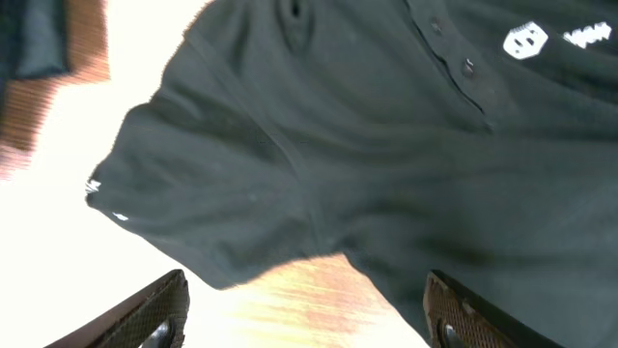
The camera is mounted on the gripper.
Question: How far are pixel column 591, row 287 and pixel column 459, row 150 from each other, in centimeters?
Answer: About 17.2 cm, straight-line.

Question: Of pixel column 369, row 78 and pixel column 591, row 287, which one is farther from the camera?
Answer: Probably pixel column 591, row 287.

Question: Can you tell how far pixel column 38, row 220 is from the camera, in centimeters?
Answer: Roughly 20.2 cm from the viewpoint.

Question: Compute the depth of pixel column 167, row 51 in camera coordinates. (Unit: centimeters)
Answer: Close to 20.4 cm.

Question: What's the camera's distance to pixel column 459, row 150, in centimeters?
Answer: Close to 23.7 cm.

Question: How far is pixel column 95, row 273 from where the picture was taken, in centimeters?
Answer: I'd say 20.9 cm.

